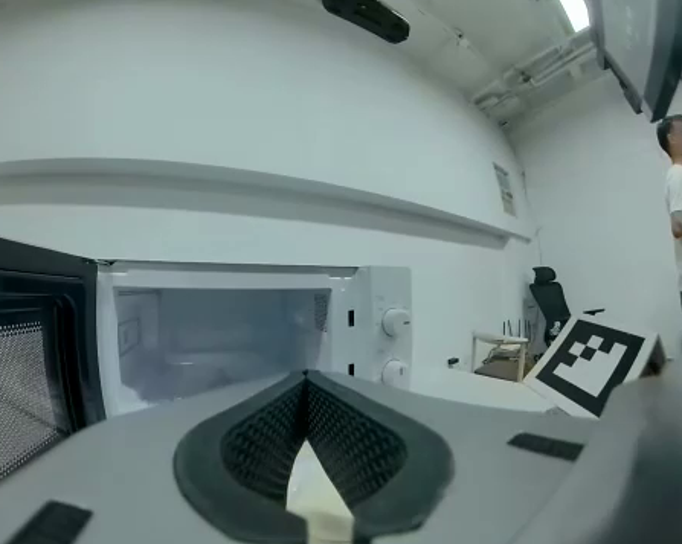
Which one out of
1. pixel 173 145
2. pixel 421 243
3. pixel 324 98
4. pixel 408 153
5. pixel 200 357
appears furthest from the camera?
pixel 421 243

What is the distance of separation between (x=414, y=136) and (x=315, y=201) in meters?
0.90

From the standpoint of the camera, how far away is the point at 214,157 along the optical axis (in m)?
0.77

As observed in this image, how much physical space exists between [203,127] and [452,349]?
204.8 cm

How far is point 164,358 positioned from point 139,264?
0.31 metres

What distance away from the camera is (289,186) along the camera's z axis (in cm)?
100.9

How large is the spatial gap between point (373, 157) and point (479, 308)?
1.57 metres

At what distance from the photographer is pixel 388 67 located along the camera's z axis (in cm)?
143.2

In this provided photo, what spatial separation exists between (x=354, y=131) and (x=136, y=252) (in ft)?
4.03

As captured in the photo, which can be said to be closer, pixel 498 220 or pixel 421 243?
pixel 421 243

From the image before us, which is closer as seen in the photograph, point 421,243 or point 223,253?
point 223,253

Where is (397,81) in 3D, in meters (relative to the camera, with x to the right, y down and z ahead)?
(0.485, -1.434, 1.454)

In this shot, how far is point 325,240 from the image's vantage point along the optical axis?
3.792 ft

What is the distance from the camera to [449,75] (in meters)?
1.86

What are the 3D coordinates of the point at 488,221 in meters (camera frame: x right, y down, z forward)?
(1.291, -0.419, 1.859)

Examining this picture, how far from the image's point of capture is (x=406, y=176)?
1.33 metres

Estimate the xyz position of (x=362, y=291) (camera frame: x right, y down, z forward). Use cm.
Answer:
(3.0, 2.7, 31.9)

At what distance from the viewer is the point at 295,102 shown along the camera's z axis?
3.219 feet

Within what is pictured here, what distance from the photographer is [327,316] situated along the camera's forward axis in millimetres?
324

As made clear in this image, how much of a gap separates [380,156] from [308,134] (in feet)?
1.45

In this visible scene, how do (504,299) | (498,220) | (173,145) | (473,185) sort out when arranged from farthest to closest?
(504,299) > (498,220) > (473,185) > (173,145)

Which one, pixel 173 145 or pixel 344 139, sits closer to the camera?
pixel 173 145

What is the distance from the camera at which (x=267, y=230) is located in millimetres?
1001
